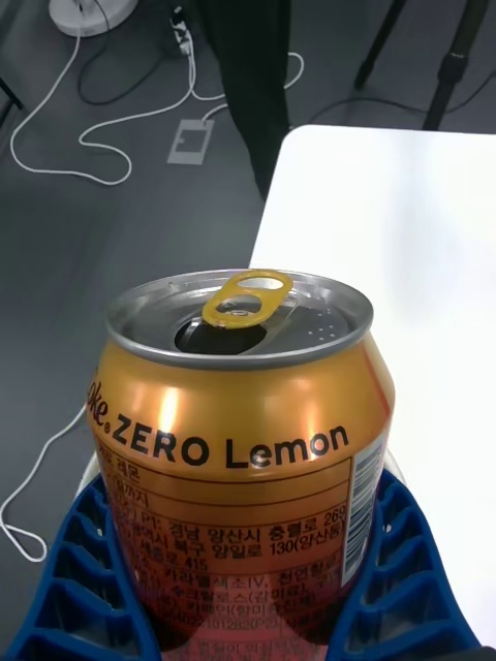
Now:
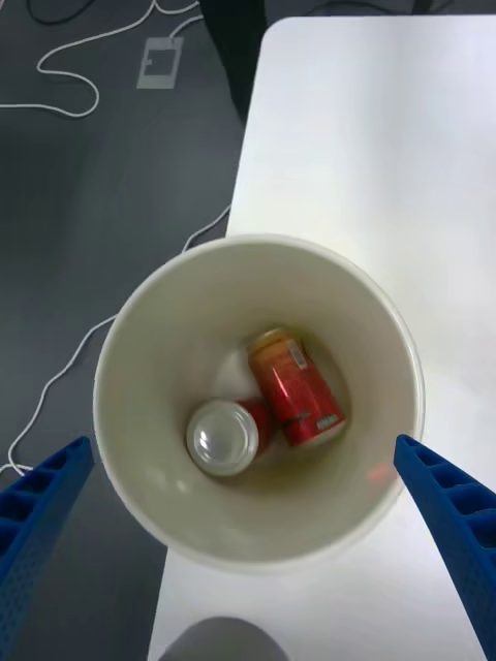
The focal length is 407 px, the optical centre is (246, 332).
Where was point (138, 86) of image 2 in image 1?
[169, 160]
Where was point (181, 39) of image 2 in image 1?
[212, 122]
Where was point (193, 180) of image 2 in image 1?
[212, 249]
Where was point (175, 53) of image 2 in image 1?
[205, 133]
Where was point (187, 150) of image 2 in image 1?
[209, 221]
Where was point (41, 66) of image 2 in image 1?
[83, 139]
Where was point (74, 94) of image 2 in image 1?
[109, 164]
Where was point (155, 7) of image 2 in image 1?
[191, 94]
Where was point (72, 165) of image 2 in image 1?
[99, 228]
